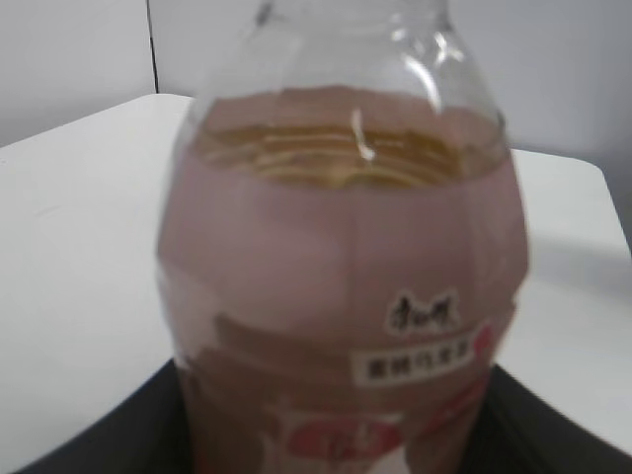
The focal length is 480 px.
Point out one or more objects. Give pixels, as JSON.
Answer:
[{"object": "master kong oolong tea bottle", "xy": [346, 286]}]

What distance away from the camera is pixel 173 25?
1.922 ft

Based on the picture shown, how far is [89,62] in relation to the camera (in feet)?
1.820

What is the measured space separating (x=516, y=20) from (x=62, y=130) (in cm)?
45.0

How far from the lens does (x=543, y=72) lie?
0.455 m

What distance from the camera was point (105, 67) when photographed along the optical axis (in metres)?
0.573

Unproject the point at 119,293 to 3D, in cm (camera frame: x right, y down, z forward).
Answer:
(-11.9, 4.2, 29.1)

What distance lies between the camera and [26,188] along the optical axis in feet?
1.281

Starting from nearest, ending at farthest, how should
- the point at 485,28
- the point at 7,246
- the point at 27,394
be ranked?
1. the point at 27,394
2. the point at 7,246
3. the point at 485,28

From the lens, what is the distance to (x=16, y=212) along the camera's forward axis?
35.9 centimetres

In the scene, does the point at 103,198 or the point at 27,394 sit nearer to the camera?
the point at 27,394

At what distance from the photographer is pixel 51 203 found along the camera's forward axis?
0.373 metres

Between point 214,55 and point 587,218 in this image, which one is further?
point 214,55

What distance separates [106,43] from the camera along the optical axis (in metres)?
0.564

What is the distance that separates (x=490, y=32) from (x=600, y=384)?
1.113ft

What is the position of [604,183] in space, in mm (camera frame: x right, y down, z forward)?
(262, -37, 448)

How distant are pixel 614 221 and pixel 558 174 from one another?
84 millimetres

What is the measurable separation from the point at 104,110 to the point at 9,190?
195 millimetres
